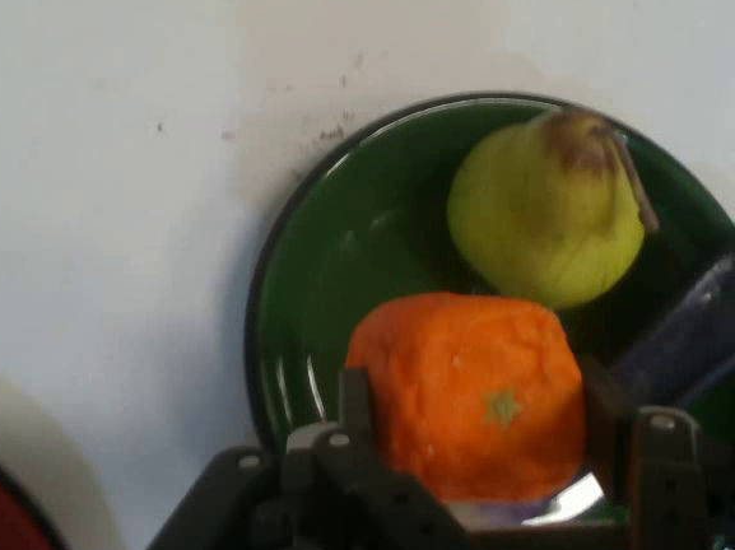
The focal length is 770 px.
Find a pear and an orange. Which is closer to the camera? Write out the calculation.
Pear: pixel (544, 209), depth ~ 28.0 cm
Orange: pixel (470, 392), depth ~ 16.1 cm
Comparison: 16.1 < 28.0
Closer to the camera: orange
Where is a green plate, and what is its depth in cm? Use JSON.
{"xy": [315, 297], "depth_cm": 32.7}
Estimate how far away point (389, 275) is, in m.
0.339
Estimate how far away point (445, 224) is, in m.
0.347
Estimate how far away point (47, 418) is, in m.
0.311
